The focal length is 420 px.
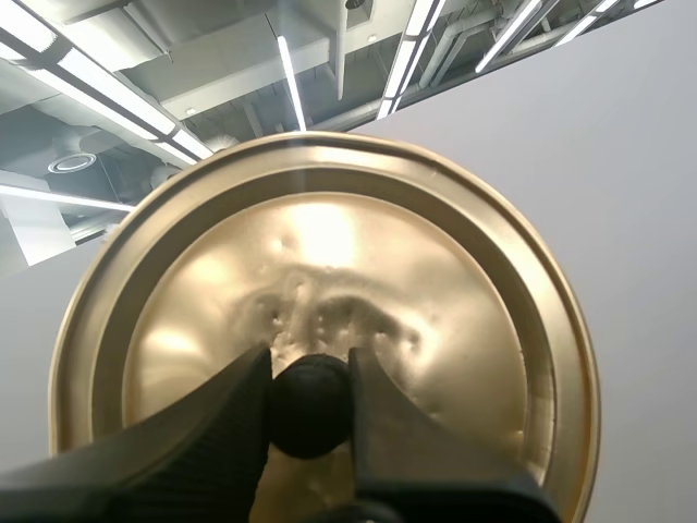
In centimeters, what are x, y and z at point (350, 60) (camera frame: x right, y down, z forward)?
(-4.9, -161.5, 342.5)

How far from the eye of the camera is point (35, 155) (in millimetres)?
2477

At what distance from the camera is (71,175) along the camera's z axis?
2.786 meters

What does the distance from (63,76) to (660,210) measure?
150.8 cm

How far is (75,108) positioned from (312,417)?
265.9cm

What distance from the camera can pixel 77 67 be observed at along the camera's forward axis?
1.233m

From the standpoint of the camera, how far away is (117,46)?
2.089 m

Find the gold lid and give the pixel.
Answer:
(361, 262)

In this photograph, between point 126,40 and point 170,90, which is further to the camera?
point 170,90

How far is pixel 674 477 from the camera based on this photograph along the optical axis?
1.294 ft

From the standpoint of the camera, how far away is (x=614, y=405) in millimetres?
383

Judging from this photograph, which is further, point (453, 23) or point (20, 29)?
point (453, 23)

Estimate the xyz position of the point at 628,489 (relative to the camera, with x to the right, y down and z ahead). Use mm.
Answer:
(255, 216, 392)

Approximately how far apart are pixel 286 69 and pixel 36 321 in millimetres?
2768

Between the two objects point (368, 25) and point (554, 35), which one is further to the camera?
point (554, 35)

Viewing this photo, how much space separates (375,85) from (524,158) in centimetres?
364.2

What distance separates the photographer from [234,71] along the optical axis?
2.661 m

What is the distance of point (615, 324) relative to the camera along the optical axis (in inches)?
14.99
